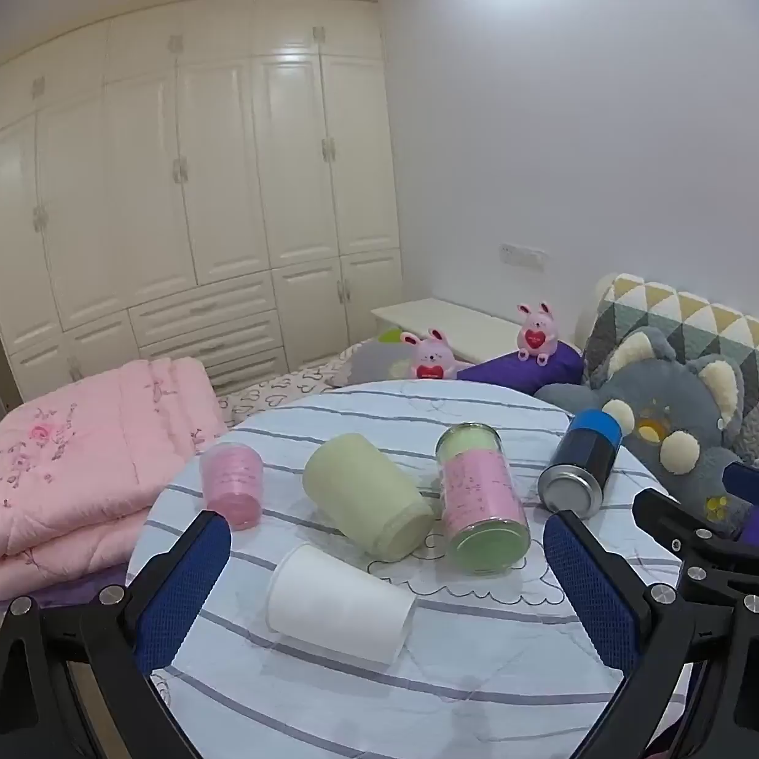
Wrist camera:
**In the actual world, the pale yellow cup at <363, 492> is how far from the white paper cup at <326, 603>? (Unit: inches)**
4.0

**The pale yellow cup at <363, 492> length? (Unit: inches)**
4.7

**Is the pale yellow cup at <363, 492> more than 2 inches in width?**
Yes.

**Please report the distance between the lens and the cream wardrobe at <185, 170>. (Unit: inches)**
55.7

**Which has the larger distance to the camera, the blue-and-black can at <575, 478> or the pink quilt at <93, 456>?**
pink quilt

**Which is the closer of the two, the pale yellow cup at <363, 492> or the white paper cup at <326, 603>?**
white paper cup

